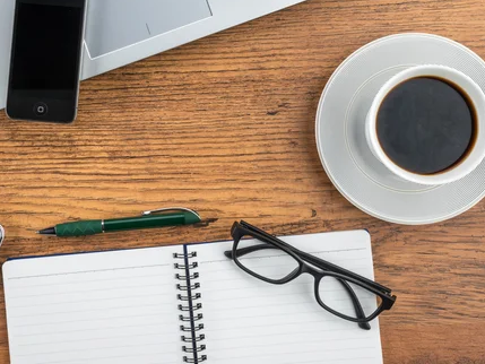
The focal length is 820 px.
[request] Along whichever side is longest, how long is the pen clip at (169, 210) in cm?
[reply] 4.5 centimeters
[request] At what distance from the camera does the pen clip at (169, 210) appear in cm?
[reply] 70.2 centimeters
[request] real length of the eyeglasses at (325, 274) in cm?
[reply] 14.4 centimeters
